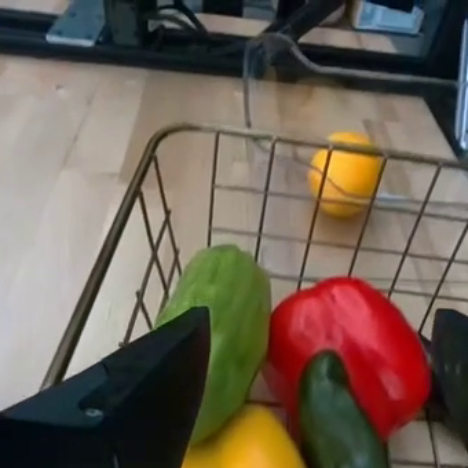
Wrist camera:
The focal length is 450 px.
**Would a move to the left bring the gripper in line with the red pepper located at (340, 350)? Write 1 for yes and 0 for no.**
0

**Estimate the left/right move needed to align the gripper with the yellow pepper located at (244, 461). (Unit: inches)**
left by 1 in

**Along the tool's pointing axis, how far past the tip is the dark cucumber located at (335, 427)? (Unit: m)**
0.04 m

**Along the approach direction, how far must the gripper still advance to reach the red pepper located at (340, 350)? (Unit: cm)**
8 cm

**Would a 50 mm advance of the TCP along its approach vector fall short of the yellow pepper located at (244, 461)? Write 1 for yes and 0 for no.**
0

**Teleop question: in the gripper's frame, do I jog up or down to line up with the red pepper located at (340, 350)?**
down

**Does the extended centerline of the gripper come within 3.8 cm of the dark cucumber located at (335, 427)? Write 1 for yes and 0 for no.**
0

